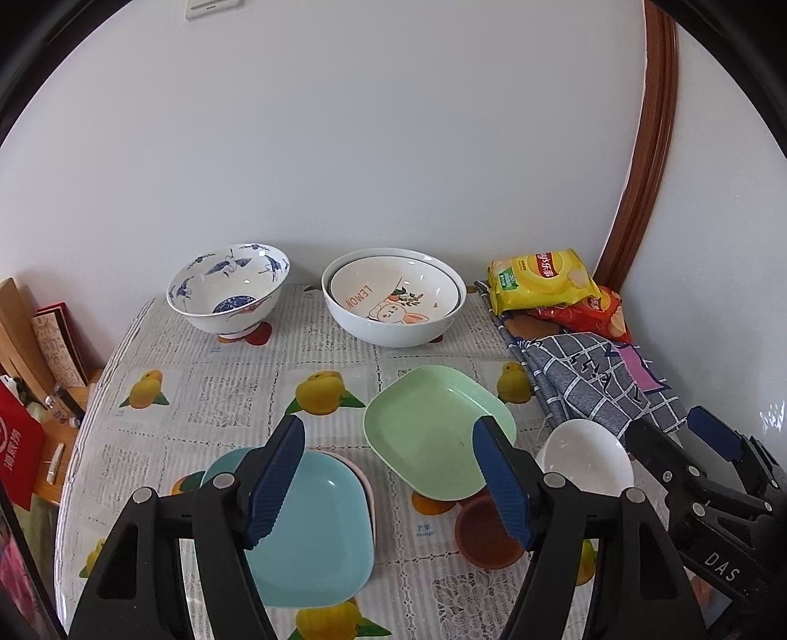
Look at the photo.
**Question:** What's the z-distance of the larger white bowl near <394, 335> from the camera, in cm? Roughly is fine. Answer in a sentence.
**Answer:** The distance between the lens and the larger white bowl near <394, 335> is 35 centimetres.

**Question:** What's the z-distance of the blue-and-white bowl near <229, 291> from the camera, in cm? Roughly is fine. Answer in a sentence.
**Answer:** The distance between the lens and the blue-and-white bowl near <229, 291> is 42 centimetres.

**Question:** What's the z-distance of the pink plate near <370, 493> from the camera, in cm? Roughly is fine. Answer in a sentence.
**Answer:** The distance between the lens and the pink plate near <370, 493> is 23 centimetres.

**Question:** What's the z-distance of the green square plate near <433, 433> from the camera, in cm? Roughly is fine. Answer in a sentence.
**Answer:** The distance between the lens and the green square plate near <433, 433> is 31 centimetres.

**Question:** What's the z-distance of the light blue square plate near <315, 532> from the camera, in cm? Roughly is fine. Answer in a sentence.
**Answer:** The distance between the lens and the light blue square plate near <315, 532> is 22 centimetres.

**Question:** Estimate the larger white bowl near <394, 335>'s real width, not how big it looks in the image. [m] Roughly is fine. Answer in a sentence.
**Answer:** From the image, the width of the larger white bowl near <394, 335> is estimated at 0.19 metres.

